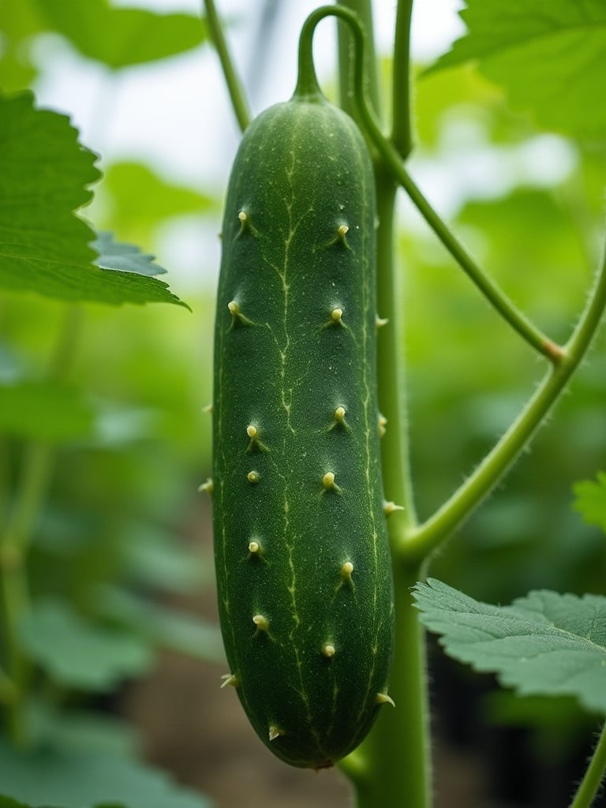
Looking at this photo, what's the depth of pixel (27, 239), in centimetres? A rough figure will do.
roughly 33 centimetres
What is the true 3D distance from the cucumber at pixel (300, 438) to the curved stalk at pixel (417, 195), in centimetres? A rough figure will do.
roughly 7 centimetres
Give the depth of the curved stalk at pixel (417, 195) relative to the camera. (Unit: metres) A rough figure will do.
roughly 0.35 metres
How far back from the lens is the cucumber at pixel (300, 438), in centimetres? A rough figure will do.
roughly 32 centimetres
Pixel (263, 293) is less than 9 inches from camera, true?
no
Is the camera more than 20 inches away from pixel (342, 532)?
no
